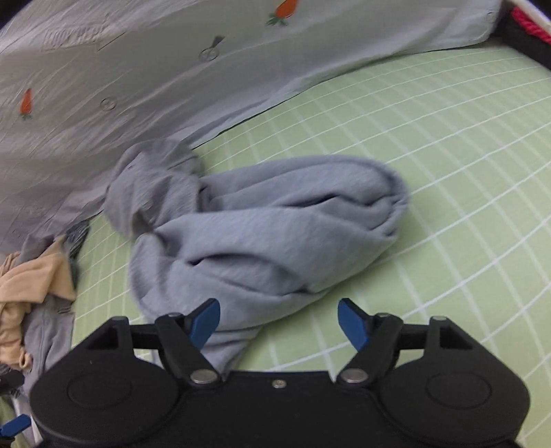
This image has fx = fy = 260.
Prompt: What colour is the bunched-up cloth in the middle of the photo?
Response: Grey

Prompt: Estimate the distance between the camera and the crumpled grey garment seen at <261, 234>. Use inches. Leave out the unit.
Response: 6.2

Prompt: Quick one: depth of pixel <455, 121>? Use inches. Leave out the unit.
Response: 9.2

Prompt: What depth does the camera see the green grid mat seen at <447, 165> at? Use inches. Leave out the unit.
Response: 8.2

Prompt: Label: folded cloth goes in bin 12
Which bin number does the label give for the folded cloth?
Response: Bin 12

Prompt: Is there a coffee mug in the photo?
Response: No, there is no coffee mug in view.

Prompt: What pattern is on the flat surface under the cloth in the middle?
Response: It has a grid of pale lines forming squares.

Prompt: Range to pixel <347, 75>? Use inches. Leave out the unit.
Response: 14.4

